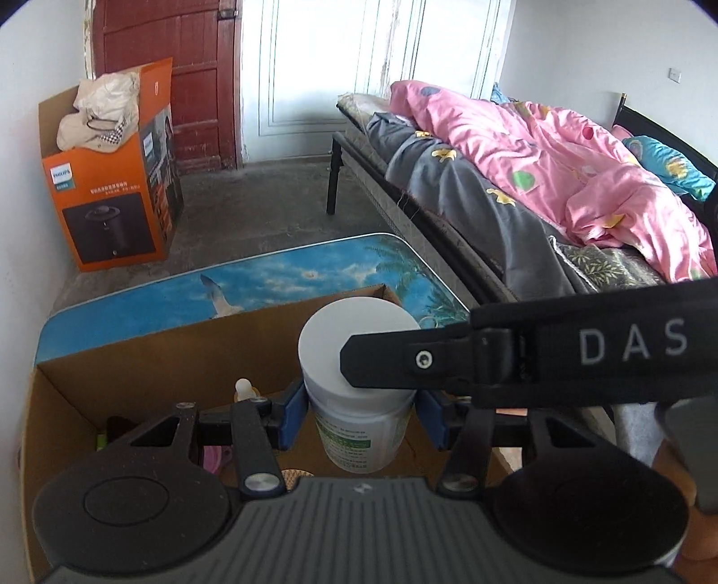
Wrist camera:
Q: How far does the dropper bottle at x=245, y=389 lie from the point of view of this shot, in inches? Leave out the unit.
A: 8.1
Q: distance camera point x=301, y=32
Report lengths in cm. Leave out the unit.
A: 128.8
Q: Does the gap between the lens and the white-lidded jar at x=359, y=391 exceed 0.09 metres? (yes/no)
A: Yes
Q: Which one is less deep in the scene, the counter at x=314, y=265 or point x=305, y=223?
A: counter at x=314, y=265
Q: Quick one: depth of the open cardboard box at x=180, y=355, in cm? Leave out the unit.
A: 23.0
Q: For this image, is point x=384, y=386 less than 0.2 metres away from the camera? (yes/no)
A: Yes
